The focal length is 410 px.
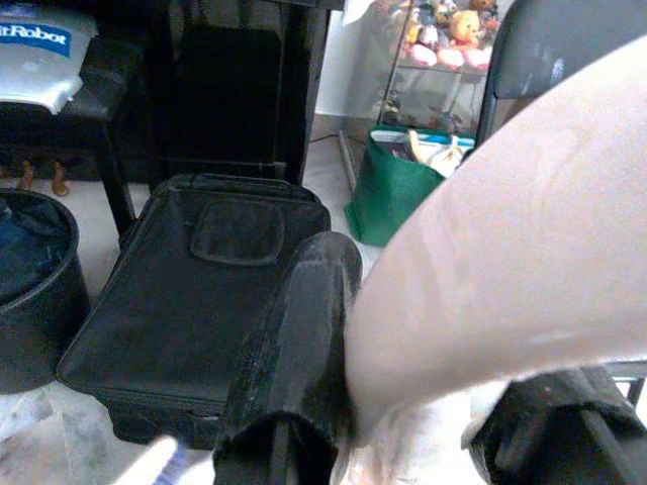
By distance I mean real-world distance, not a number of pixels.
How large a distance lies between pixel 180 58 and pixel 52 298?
54.9 centimetres

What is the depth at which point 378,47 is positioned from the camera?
3.544 feet

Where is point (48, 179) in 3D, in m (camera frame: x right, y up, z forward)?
(-0.724, 0.151, 1.070)

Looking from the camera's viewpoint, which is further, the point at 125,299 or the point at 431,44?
the point at 431,44

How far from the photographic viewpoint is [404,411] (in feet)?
0.20

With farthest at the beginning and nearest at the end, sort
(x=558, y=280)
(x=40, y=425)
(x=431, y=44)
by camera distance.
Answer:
(x=431, y=44)
(x=40, y=425)
(x=558, y=280)

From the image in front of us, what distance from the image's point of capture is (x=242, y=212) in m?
0.83

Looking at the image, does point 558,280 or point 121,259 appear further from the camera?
point 121,259

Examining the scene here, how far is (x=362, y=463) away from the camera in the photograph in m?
0.07

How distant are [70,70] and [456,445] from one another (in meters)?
0.72

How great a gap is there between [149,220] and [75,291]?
0.573 ft

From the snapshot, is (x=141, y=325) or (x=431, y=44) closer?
(x=141, y=325)

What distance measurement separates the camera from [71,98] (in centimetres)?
59.4

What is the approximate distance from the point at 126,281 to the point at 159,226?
0.469ft

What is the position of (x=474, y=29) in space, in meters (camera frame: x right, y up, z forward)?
(0.390, 0.541, 1.072)

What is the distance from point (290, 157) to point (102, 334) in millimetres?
530

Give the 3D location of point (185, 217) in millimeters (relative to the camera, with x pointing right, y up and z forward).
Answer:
(-274, 38, 805)

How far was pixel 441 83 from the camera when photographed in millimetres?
1103

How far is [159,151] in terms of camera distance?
100.2 centimetres

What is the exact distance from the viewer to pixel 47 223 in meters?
0.69

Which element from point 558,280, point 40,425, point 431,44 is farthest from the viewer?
point 431,44

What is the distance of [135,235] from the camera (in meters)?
0.74

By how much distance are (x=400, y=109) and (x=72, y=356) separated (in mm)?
973
